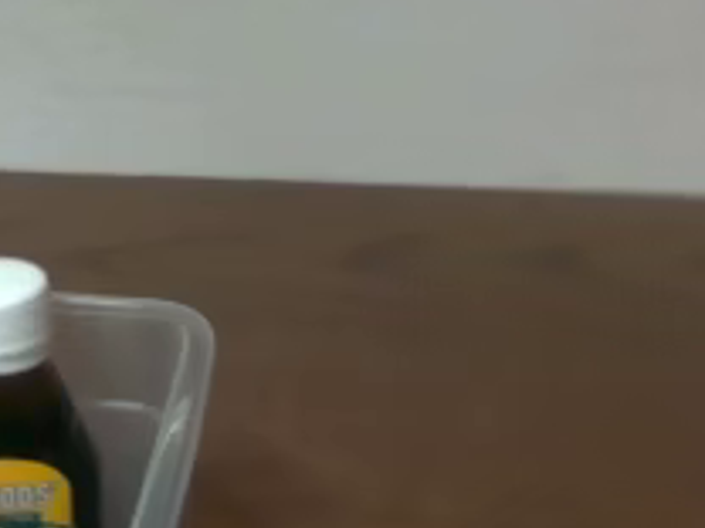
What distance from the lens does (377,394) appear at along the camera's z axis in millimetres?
443

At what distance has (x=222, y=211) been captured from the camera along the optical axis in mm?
586

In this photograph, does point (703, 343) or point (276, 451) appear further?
point (703, 343)

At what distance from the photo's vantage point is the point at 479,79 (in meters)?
0.597

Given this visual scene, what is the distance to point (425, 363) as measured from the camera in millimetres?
466

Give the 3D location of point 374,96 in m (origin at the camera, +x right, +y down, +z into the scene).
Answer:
(0.009, -0.088, 0.601)

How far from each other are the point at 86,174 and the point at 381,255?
0.607ft

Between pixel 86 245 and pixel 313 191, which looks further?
pixel 313 191

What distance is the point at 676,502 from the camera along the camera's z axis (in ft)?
1.303

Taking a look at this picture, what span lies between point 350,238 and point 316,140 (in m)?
0.075

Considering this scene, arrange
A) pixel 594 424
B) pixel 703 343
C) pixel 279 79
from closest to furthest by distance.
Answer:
pixel 594 424 → pixel 703 343 → pixel 279 79

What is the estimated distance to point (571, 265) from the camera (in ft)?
1.803

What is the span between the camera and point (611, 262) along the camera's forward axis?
0.555m

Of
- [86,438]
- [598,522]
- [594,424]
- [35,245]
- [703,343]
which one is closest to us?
[86,438]

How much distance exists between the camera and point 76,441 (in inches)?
11.48

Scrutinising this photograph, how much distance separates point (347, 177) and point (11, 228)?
0.187 m

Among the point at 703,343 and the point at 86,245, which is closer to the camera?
the point at 703,343

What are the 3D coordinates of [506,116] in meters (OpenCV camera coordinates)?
(0.077, -0.077, 0.606)

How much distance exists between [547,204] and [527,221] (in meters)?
0.028

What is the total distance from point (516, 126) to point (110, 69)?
0.717ft

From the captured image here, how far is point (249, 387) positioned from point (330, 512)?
0.264 ft

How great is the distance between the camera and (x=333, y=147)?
61.4 cm

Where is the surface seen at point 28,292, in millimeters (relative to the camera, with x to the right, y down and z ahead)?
(-82, 7, 272)
